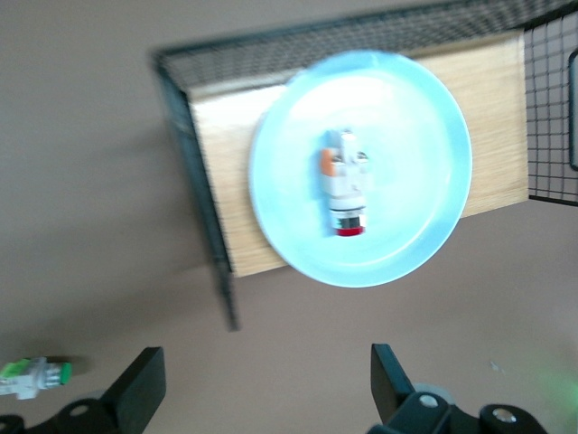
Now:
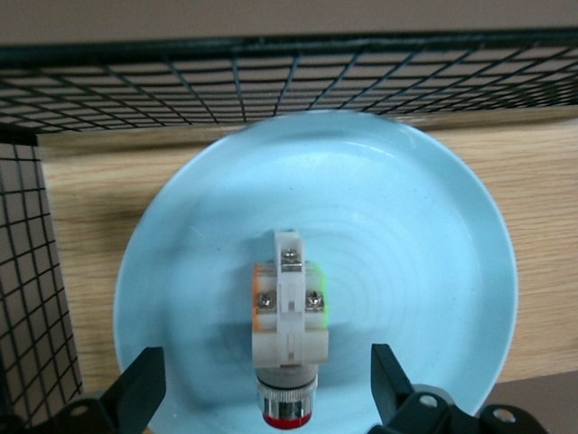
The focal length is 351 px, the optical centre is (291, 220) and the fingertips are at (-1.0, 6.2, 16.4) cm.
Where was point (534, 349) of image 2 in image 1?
[487, 192]
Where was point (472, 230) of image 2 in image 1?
[443, 118]
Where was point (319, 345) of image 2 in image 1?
[368, 181]
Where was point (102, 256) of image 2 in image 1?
[231, 157]
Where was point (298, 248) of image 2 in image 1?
[349, 128]
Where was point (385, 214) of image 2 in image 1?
[392, 113]
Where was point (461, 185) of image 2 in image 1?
[434, 89]
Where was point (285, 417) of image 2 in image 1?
[352, 226]
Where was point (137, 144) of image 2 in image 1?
[246, 86]
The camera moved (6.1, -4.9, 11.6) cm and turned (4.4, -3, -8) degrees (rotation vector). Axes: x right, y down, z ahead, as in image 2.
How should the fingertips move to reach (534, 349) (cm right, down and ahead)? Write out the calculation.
Same point in image 1: (487, 192)
Lens distortion: small
With the camera's turn undone = (487, 192) rotated by (-4.4, 3, 8) degrees = (512, 248)
Parallax in y = 248 - 349 = -101 px
Pixels from centre = 248 - 220 = 28 px
Depth = (focal length * move down - pixels from centre * move ahead) / parallax = (351 * (-4.9) - 28 * 11.6) / (-101) = (-1719.9 - 324.8) / (-101) = -2044.7 / (-101) = 20.2 cm
Right of the camera = (x - centre x) * depth / focal length = (534 - 291) * 20.2 / 351 = 14.0 cm
Down from the camera = (y - centre y) * depth / focal length = (349 - 220) * 20.2 / 351 = 7.4 cm
Offset = (right, down, depth) - fingertips = (14.0, 7.4, 20.2) - (-1.0, 6.2, 16.4) = (15.0, 1.2, 3.8) cm
Would the fingertips close on that exact spot? no
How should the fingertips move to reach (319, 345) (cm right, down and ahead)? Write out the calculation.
Same point in image 1: (368, 181)
Lens distortion: small
With the camera's turn undone = (368, 181) rotated by (-4.4, 3, 8) degrees = (390, 220)
Parallax in y = 220 - 345 = -125 px
Pixels from centre = 220 - 220 = 0 px
Depth = (focal length * move down - pixels from centre * move ahead) / parallax = (351 * (-4.9) - 0 * 11.6) / (-125) = (-1719.9 - 0) / (-125) = -1719.9 / (-125) = 13.8 cm
Right of the camera = (x - centre x) * depth / focal length = (319 - 291) * 13.8 / 351 = 1.1 cm
Down from the camera = (y - centre y) * depth / focal length = (345 - 220) * 13.8 / 351 = 4.9 cm
Offset = (right, down, depth) - fingertips = (1.1, 4.9, 13.8) - (-1.0, 6.2, 16.4) = (2.1, -1.3, -2.6) cm
Would the fingertips close on that exact spot? maybe
